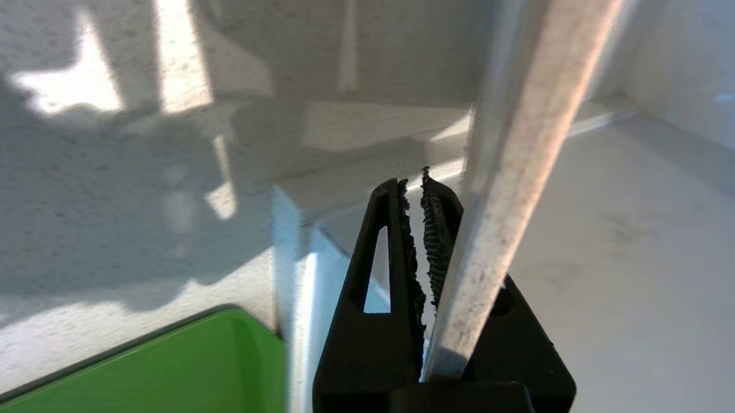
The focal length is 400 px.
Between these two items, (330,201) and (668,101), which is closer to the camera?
(330,201)

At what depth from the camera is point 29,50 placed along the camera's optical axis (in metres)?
0.189

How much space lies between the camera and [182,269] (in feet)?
1.055

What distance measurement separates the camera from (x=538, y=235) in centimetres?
32.4

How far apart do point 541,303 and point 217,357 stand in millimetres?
311

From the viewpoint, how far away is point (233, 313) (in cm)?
37.6

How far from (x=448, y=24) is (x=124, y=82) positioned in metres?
0.248

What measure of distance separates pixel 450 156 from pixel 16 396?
0.397 metres

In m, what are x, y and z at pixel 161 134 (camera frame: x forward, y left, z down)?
(0.247, 0.129, -0.045)

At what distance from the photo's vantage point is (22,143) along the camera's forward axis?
0.682 feet

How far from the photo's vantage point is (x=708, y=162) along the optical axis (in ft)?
1.630

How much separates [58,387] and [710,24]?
87.4 cm

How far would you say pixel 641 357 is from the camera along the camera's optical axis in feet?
0.784

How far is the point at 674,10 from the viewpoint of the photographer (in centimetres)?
58.3

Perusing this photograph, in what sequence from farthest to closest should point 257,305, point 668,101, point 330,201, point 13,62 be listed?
point 668,101, point 257,305, point 330,201, point 13,62

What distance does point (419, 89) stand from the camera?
1.166 feet

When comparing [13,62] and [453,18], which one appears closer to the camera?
[13,62]

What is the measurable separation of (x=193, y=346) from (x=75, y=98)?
0.243 metres

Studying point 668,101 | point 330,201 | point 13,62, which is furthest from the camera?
point 668,101

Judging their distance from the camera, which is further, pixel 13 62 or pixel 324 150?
pixel 324 150

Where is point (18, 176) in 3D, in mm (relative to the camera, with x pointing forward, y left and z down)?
(216, 189, -16)

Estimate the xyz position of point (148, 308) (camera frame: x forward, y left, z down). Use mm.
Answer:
(324, 179, 83)

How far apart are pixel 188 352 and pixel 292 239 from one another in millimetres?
155
